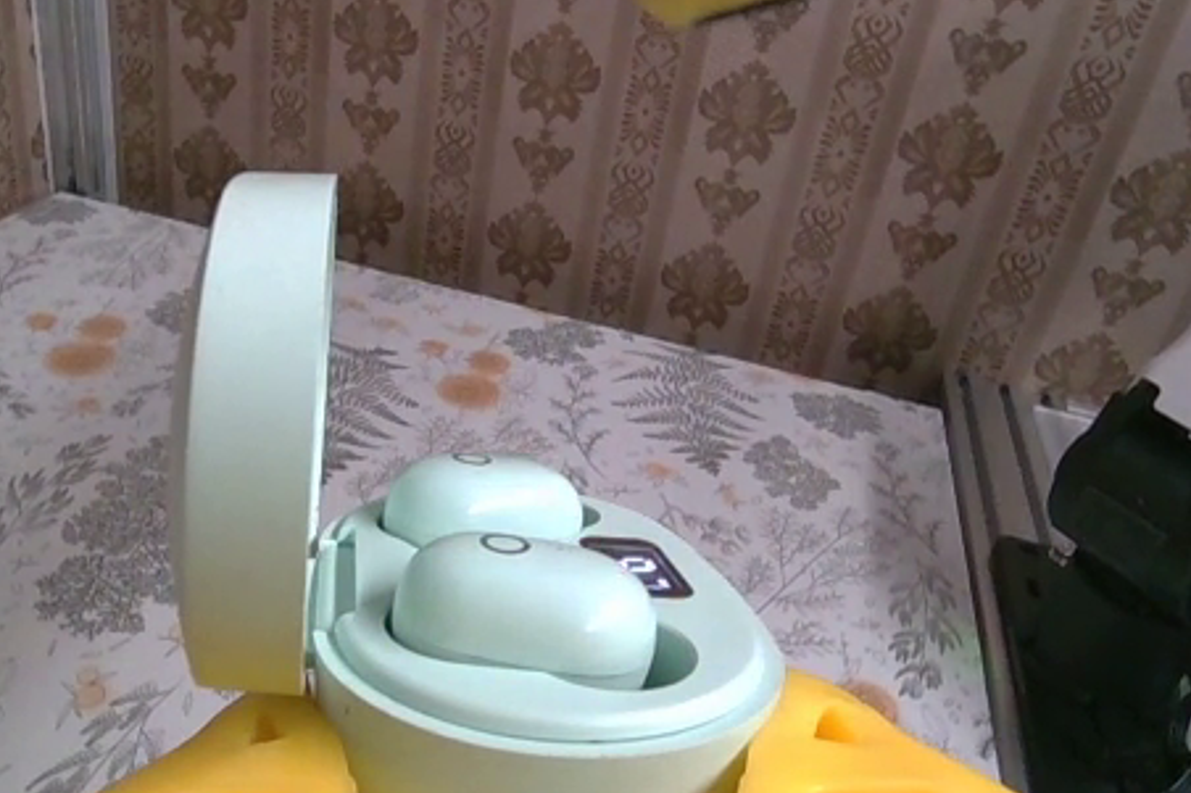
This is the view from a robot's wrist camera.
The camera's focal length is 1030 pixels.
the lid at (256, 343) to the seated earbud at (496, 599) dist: 2.6 centimeters.
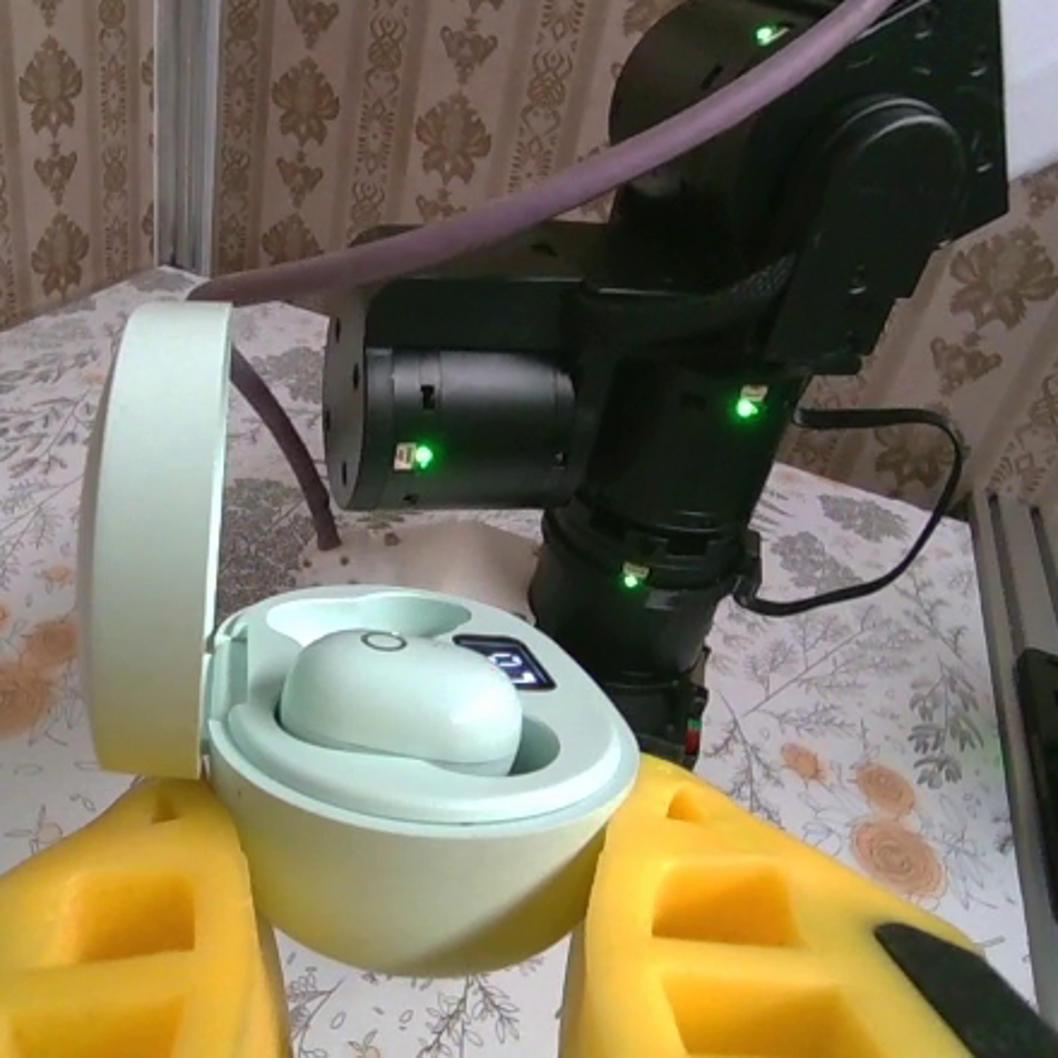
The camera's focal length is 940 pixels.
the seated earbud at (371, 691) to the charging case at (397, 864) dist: 1.5 centimeters.
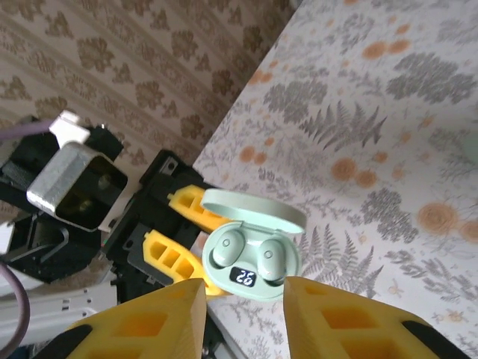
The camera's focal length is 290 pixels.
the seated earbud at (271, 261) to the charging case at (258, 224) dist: 2.4 centimeters.
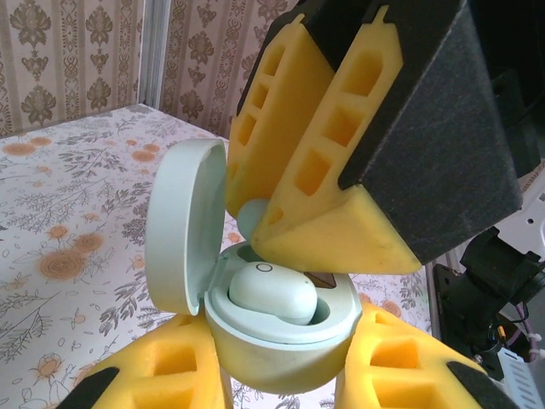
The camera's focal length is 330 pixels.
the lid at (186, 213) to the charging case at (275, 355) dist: 3.4 centimeters.
